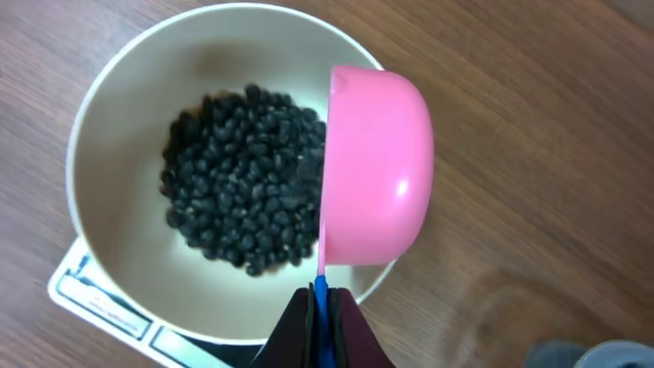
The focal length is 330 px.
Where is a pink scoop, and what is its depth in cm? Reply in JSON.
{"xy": [378, 175], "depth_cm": 9.0}
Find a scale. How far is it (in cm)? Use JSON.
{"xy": [83, 290], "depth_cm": 22.1}
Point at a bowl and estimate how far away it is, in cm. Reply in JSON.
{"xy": [223, 46], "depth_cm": 18.4}
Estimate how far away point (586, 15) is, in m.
0.320
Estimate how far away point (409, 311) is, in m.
0.267
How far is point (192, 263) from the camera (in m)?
0.198
